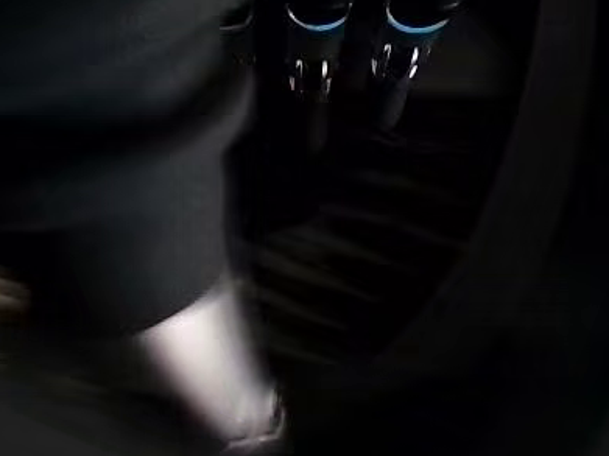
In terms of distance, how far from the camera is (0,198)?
0.221ft

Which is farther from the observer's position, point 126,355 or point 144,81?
point 126,355

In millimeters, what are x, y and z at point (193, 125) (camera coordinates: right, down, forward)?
(-16, -15, 71)

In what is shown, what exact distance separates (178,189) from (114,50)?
0.022 m

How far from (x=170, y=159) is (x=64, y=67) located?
0.060 ft

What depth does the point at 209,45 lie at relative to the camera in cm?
7.1

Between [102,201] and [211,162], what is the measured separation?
1.8 cm

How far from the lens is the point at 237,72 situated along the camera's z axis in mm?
77

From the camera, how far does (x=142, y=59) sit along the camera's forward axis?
0.064 meters

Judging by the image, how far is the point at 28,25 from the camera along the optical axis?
0.180 ft

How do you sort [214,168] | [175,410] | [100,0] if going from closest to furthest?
[100,0]
[214,168]
[175,410]

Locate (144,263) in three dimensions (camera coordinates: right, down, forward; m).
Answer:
(-0.027, 0.006, 0.079)

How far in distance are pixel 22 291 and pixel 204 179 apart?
1.76 inches

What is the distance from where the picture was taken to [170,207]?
0.249ft

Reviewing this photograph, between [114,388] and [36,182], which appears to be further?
[114,388]

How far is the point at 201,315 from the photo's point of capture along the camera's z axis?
0.298ft

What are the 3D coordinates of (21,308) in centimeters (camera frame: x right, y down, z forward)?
(-5.5, 1.6, 9.0)

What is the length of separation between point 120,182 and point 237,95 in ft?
0.074

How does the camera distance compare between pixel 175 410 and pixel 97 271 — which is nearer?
pixel 97 271

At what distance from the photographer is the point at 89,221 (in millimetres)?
71

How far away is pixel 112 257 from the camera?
0.076 metres

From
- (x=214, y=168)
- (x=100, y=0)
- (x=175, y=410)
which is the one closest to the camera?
(x=100, y=0)
